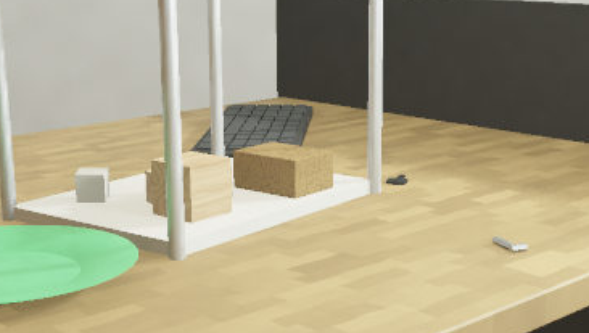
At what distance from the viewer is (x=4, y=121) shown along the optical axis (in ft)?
3.45

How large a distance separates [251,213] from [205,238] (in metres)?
0.08

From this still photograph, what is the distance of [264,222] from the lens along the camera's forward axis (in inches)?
40.74

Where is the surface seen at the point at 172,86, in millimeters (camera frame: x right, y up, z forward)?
(-99, 65, 908)

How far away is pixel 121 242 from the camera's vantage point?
3.091 feet

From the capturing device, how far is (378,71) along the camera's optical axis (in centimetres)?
114.5

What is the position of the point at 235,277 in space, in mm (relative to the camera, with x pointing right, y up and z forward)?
(-48, -90, 890)

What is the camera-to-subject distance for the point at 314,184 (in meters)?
1.11

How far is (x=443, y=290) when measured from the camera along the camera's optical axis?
2.793ft

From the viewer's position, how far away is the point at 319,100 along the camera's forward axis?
5.889 feet

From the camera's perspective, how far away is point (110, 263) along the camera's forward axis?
89.3 centimetres

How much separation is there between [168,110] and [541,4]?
2.360 feet
